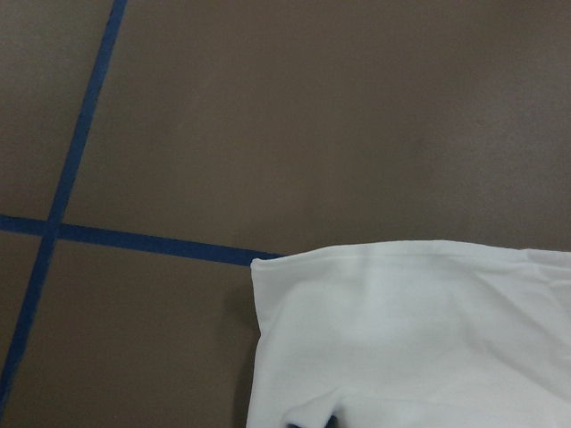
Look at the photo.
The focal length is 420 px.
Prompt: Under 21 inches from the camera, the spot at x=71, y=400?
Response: yes

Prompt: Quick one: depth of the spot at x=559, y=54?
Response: The camera is 11.2 inches from the spot at x=559, y=54.

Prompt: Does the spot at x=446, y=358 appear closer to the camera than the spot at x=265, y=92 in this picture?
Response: yes

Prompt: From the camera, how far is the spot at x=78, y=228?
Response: It's 10.3 inches away.

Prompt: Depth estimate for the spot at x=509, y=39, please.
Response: The spot at x=509, y=39 sits about 11.3 inches away.

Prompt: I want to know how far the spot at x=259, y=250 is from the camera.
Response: The depth is 9.9 inches.

